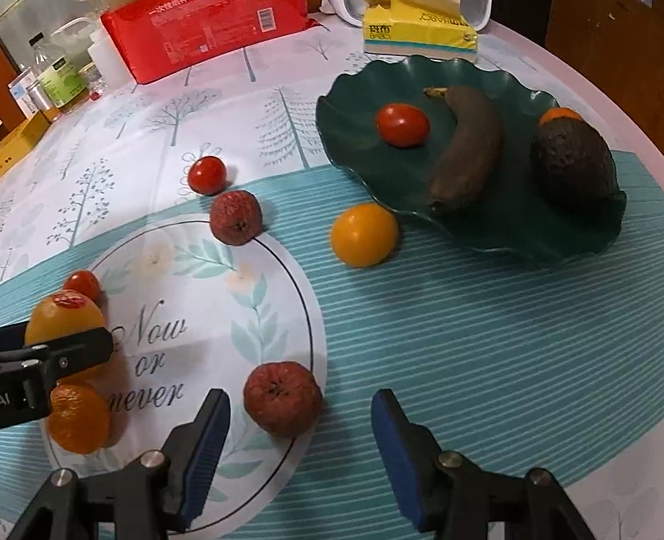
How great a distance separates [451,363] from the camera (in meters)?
0.140

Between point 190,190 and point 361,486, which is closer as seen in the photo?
point 361,486

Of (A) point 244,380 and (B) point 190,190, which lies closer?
(A) point 244,380

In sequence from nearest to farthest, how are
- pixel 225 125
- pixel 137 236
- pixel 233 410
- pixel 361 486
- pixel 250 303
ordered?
pixel 361 486
pixel 233 410
pixel 250 303
pixel 137 236
pixel 225 125

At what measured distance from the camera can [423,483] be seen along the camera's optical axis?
0.206 feet

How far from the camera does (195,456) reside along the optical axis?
7.0cm

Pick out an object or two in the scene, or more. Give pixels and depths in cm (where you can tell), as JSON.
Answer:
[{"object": "dark red bumpy fruit", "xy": [282, 398], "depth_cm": 11.3}, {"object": "small yellow-orange fruit", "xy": [364, 235], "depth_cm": 15.0}, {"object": "avocado", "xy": [572, 163]}, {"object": "blackened banana", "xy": [466, 150], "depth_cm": 16.3}, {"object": "green scalloped dish", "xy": [580, 243]}, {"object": "tomato", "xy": [403, 125], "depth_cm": 19.6}]

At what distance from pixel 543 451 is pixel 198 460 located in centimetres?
14.8

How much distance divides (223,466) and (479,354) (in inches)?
5.18

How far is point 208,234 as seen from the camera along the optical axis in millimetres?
193

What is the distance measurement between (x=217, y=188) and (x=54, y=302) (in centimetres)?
12.7

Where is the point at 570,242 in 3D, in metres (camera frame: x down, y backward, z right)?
(-0.021, -0.149, 0.136)

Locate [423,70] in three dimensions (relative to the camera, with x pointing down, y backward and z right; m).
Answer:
(-0.189, -0.257, 0.089)

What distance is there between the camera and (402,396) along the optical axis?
13.4 centimetres

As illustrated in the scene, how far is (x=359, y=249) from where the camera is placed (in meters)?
0.151

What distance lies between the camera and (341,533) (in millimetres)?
103

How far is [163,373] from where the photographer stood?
14.7cm

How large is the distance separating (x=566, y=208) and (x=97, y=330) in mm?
280
